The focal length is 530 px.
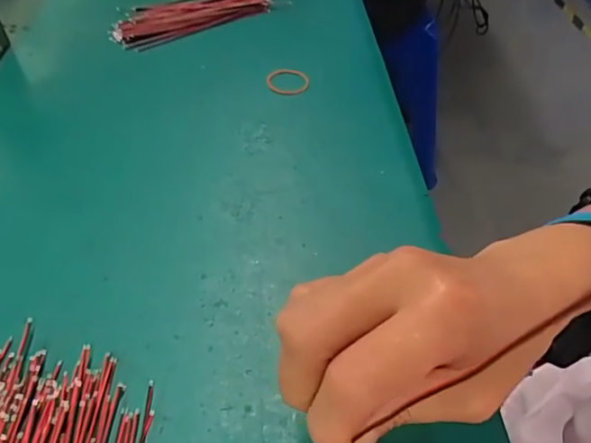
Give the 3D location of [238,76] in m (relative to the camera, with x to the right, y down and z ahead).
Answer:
(-0.044, -0.112, 0.411)

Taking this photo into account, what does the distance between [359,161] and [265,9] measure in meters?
0.227

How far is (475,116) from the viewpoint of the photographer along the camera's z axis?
147.0 cm

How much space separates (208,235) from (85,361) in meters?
0.092

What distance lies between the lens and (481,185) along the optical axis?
142.6 cm

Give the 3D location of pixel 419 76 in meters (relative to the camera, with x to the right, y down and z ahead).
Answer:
(0.300, -0.352, 1.264)

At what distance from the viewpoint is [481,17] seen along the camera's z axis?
3.680 feet

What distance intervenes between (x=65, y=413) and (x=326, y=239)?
0.151 m

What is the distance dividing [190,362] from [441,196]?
124.2cm

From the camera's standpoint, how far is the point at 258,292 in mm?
275

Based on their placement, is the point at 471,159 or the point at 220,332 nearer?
the point at 220,332

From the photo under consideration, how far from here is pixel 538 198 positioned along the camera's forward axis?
1.417 meters

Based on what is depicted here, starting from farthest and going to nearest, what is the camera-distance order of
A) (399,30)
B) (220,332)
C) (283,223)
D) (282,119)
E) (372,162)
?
(399,30), (282,119), (372,162), (283,223), (220,332)

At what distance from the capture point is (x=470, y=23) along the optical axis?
1152mm

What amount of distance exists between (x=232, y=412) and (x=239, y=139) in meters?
0.191

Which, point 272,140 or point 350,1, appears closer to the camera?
point 272,140

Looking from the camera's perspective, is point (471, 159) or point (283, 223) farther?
point (471, 159)

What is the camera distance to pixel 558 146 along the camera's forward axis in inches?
59.88

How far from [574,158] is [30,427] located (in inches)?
62.48

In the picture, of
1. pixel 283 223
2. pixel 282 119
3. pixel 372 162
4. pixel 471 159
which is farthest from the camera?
pixel 471 159

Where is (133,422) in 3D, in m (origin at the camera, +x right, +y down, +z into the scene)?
(-0.068, 0.085, 0.229)

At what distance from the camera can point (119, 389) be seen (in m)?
0.240

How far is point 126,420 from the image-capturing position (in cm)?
22.9
